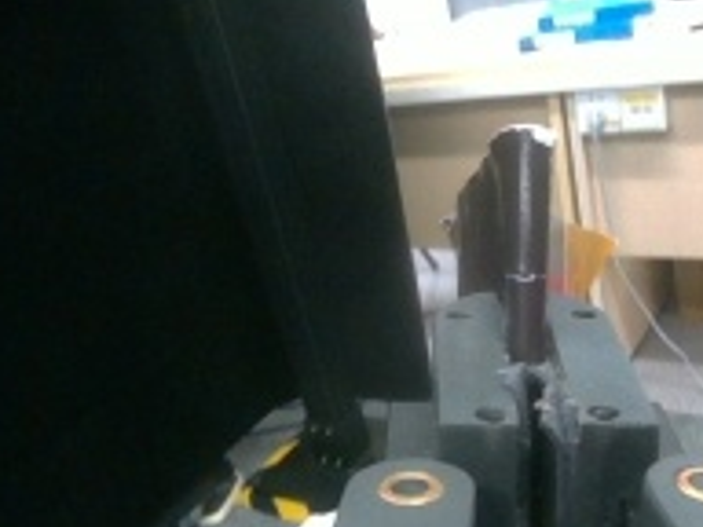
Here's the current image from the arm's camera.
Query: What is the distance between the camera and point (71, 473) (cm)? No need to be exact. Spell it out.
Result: One hundred thirty-six centimetres
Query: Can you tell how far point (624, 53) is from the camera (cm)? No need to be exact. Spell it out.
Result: One hundred forty-one centimetres
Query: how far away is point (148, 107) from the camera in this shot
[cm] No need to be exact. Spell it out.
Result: One hundred forty centimetres
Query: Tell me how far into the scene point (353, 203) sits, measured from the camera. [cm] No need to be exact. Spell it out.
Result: One hundred forty-one centimetres
